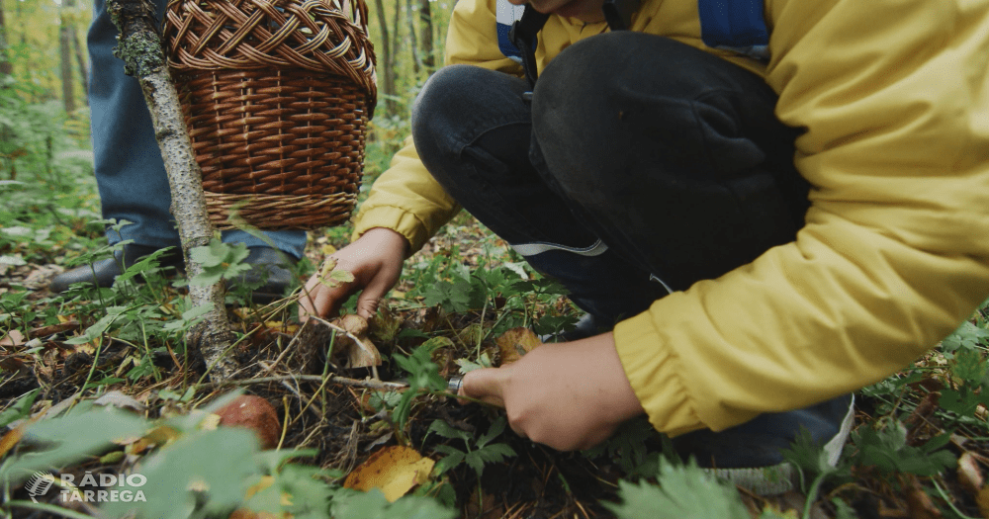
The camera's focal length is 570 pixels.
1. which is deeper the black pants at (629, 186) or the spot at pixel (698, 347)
the black pants at (629, 186)
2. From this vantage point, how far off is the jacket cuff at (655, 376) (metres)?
0.395 metres
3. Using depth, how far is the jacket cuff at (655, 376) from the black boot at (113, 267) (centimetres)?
85.2 centimetres
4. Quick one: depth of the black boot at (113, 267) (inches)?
34.6 inches
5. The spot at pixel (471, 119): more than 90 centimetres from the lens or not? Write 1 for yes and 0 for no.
0
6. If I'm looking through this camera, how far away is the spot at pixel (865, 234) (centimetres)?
35.8 centimetres
